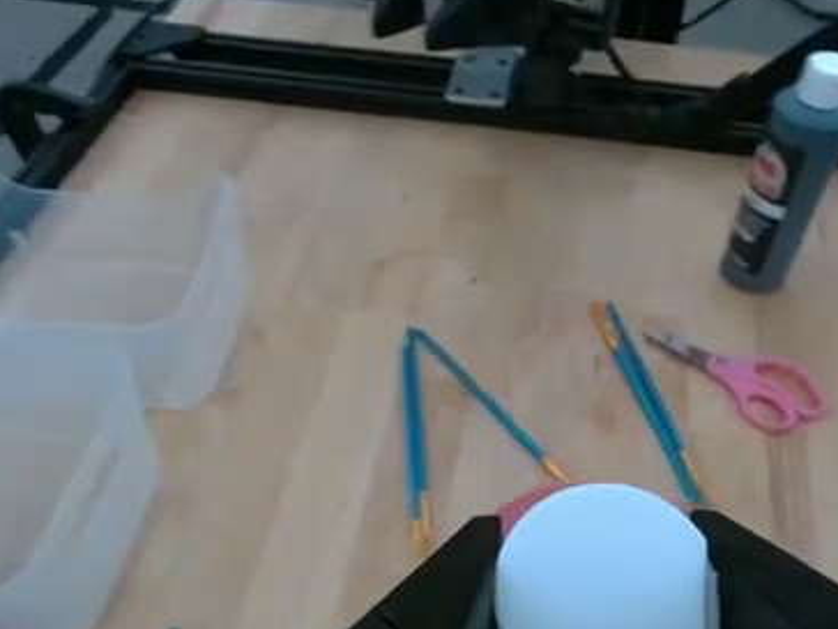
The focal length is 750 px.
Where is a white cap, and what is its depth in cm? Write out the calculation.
Location: (827, 77)
Edges: (819, 106), (835, 51)
Span in pixels = √((835 − 819)² + (106 − 51)²) = 57 px
Real span ≈ 3.3 cm
Distance = focal length × real span / span in pixels = 750 × 3.3 / 57 = 43.4 cm
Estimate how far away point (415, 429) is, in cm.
45.7
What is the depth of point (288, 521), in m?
0.416
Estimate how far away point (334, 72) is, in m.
0.678
